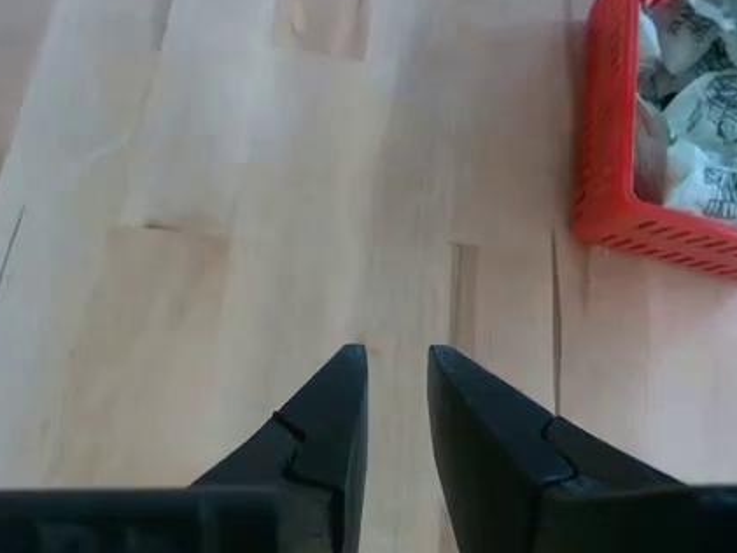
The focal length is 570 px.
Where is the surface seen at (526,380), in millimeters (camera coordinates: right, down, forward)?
(61, 40, 222)

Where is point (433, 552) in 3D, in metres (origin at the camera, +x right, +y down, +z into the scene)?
(0.022, 0.096, 0.197)

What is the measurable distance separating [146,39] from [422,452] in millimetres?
201

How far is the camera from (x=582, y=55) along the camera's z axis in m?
0.278

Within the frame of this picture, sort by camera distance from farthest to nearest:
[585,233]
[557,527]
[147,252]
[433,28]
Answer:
[433,28]
[585,233]
[147,252]
[557,527]

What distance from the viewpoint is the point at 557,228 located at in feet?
0.807

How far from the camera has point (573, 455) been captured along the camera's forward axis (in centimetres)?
6.5

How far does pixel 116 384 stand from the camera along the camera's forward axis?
0.637 feet

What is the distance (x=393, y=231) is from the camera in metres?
0.231

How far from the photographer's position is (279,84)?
9.52 inches

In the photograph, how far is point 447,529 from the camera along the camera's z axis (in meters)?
0.200

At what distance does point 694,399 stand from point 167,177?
0.751ft

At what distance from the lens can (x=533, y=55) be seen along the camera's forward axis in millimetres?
273

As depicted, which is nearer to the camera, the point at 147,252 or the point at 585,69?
the point at 147,252

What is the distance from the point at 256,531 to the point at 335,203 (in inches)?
7.87

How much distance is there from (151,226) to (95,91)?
6.3cm

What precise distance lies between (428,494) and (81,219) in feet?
0.530

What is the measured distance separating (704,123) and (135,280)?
22.7 cm

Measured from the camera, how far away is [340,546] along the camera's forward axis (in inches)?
2.57

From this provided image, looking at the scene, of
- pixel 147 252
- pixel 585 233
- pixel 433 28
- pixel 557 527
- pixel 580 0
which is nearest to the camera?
pixel 557 527

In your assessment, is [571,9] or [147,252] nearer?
[147,252]

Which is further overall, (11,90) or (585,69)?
(585,69)

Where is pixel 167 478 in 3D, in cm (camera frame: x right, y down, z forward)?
(-6.7, 6.7, 18.8)
